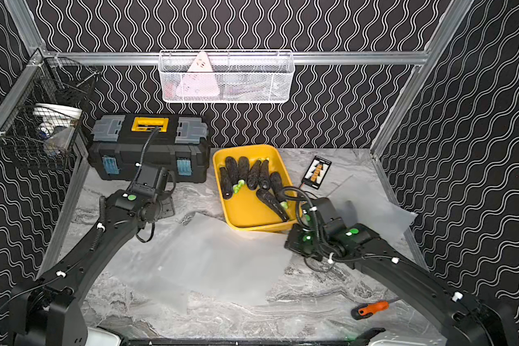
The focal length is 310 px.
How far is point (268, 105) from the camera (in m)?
1.115
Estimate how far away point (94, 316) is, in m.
0.833
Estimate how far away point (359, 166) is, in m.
1.194
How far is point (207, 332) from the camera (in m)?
0.811
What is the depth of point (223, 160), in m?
1.155
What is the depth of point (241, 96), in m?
0.918
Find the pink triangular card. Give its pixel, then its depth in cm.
(200, 80), 88.0 cm
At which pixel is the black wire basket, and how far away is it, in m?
(40, 132), 0.861 m
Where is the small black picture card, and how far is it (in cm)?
(316, 173), 113.2 cm
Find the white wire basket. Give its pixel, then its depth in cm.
(199, 75), 93.7 cm
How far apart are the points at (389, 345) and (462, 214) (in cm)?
44.8
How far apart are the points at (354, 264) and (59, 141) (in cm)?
77.4
